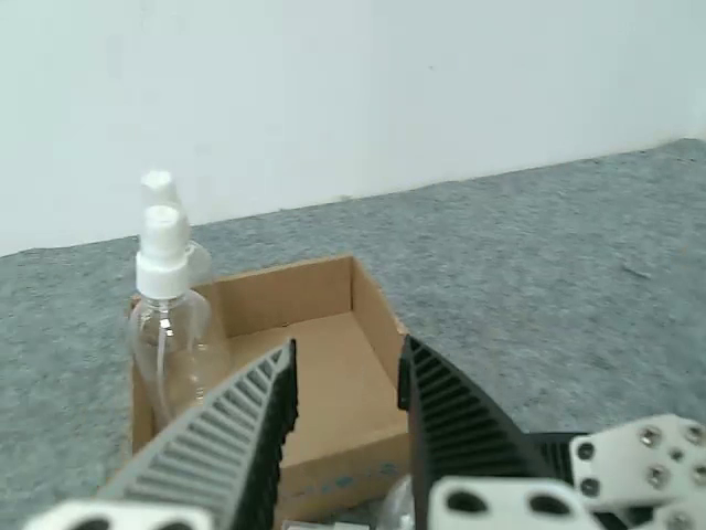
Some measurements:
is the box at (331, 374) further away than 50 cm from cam no
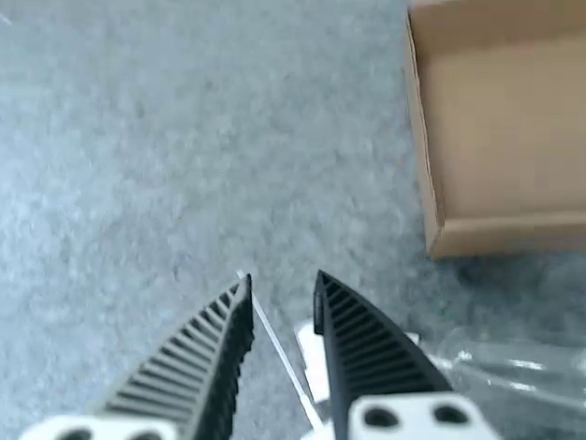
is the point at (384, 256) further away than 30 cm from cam no
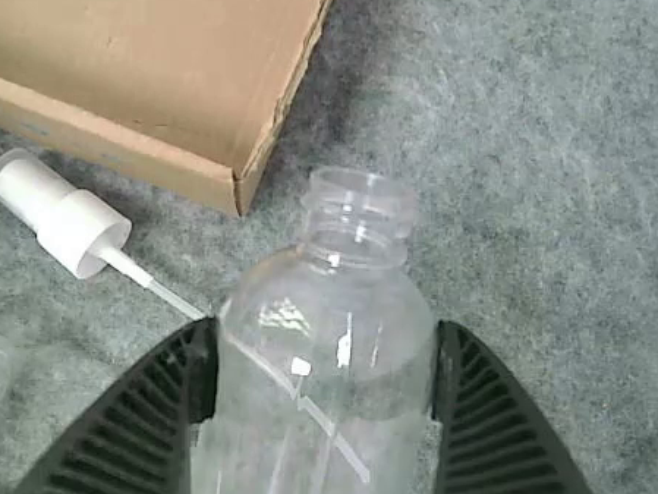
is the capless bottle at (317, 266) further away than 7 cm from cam yes
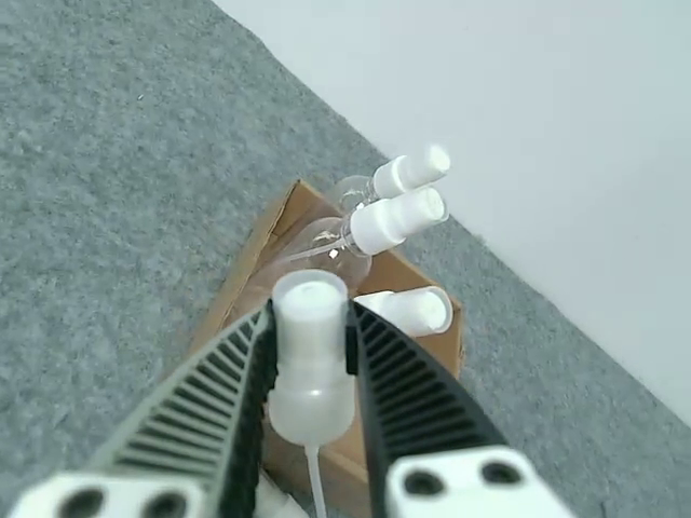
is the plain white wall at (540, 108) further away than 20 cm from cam yes
